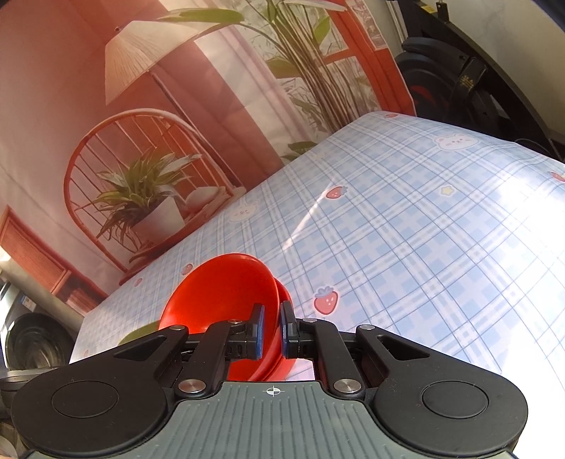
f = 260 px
the camera and point (366, 276) more than 500mm apart?
Options: No | Yes
=> No
How far is point (67, 344) from me, looking through this camera?
Options: 1093mm | 2150mm | 1533mm | 779mm
=> 1093mm
Pick the nearer of point (438, 302) and point (197, 69).
Options: point (438, 302) | point (197, 69)
=> point (438, 302)
how far point (67, 344) from point (134, 72)
Options: 742mm | 1446mm
=> 1446mm
